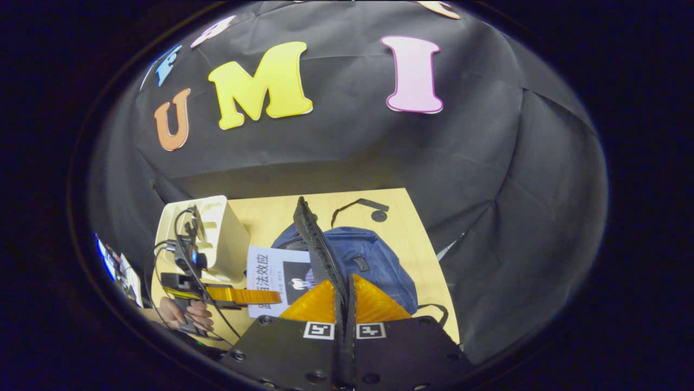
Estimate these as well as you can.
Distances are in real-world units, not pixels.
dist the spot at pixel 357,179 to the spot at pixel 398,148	20.1 cm
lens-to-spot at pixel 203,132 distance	46.1 cm
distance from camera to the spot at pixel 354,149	53.3 cm
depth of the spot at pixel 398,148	52.7 cm
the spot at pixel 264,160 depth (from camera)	56.0 cm
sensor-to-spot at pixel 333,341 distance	5.7 cm
